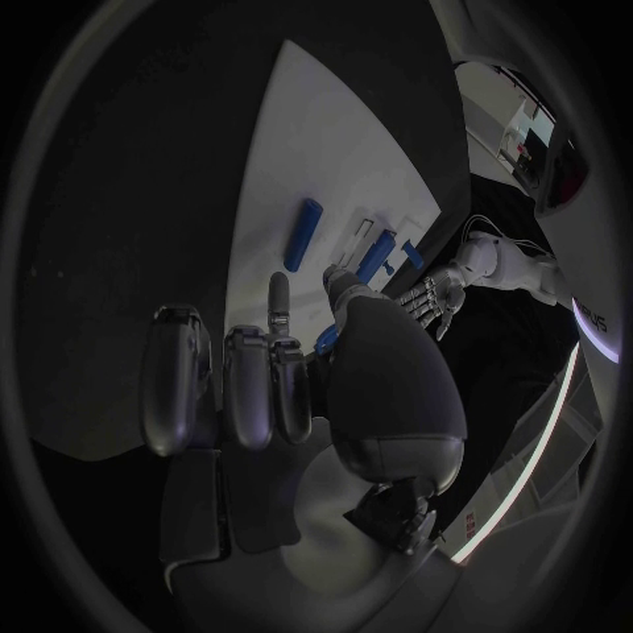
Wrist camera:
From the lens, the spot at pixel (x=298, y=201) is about 12 cm away.
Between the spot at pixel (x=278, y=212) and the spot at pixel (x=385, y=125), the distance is 10 cm.
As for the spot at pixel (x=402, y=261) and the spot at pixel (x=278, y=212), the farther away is the spot at pixel (x=402, y=261).
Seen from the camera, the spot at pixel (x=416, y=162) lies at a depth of 15 cm.
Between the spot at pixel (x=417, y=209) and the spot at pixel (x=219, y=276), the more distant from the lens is the spot at pixel (x=417, y=209).
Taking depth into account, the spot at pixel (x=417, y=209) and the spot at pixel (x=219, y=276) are 27 cm apart.
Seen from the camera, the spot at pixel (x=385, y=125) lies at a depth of 10 cm.
